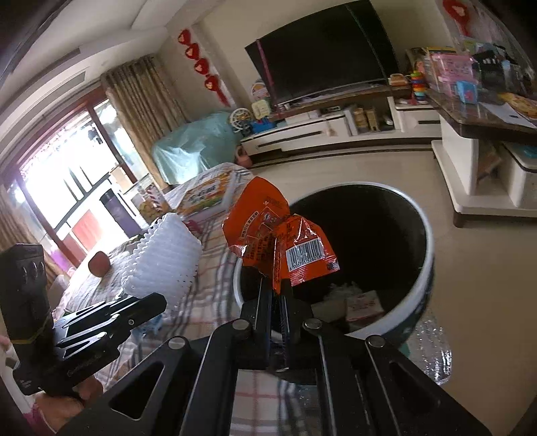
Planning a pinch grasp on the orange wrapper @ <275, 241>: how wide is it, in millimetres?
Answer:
Something like 43 millimetres.
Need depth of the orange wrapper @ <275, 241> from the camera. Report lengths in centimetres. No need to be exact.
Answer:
I'd say 13 centimetres.
